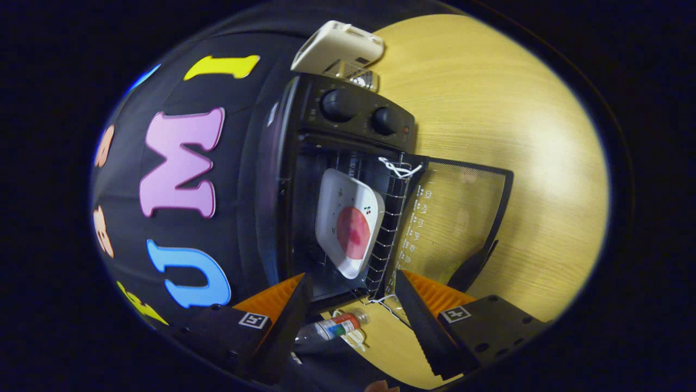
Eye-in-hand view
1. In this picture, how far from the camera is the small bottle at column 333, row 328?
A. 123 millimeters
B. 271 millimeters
B
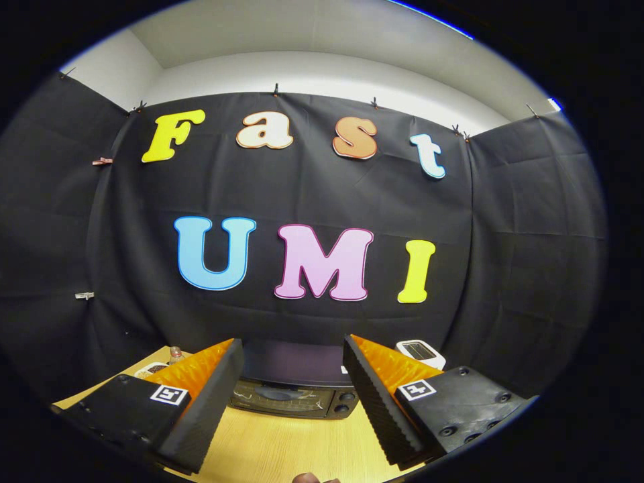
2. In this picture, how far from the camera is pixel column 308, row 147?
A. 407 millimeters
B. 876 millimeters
B
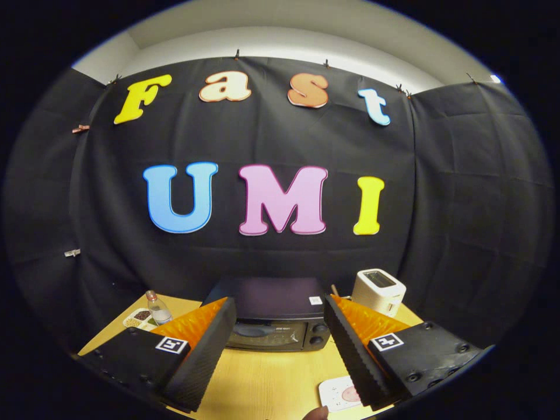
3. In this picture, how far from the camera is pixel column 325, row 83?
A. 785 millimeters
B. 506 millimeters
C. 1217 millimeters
A
